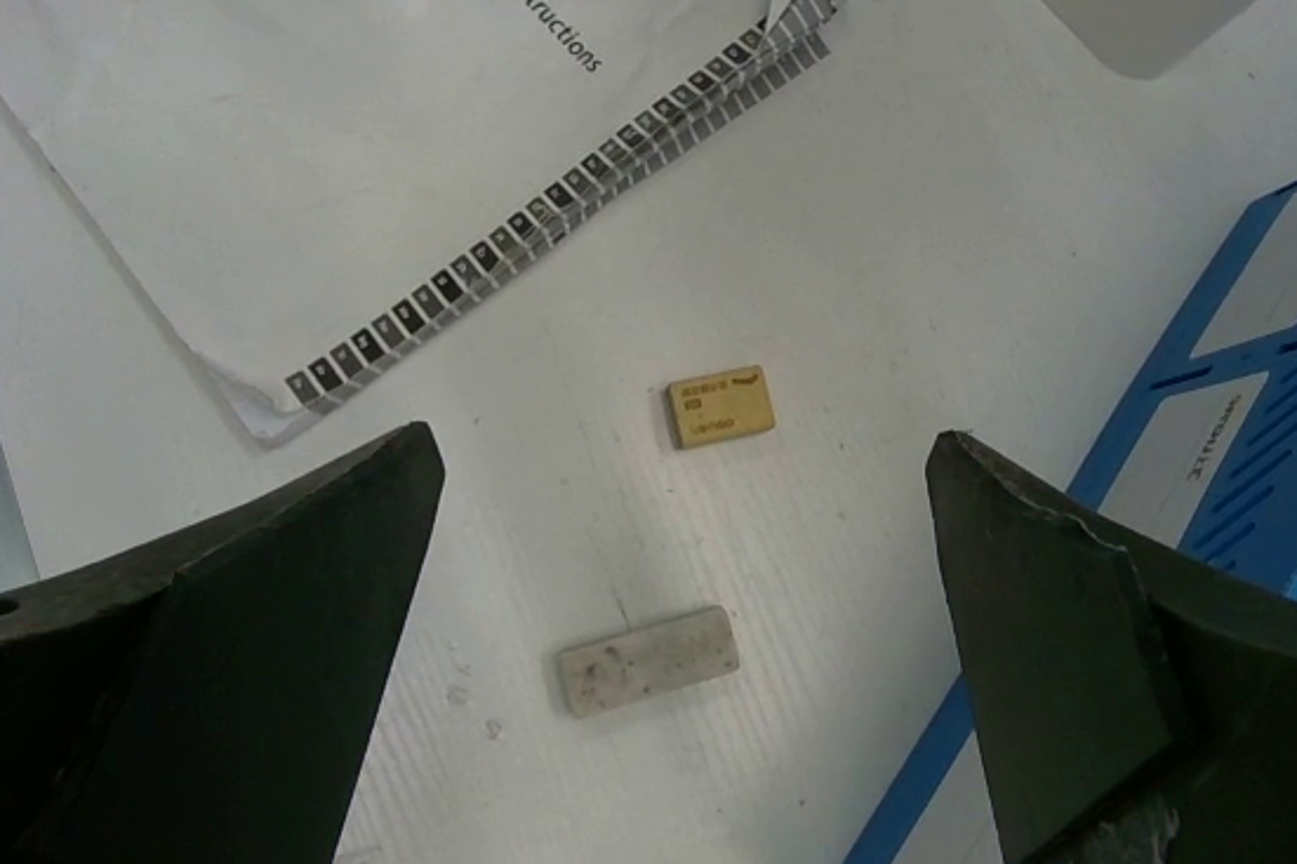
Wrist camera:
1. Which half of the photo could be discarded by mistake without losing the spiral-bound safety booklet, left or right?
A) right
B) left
A) right
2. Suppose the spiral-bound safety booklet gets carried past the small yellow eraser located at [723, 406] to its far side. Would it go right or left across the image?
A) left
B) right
B) right
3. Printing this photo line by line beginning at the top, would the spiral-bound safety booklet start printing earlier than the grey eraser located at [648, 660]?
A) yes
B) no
A) yes
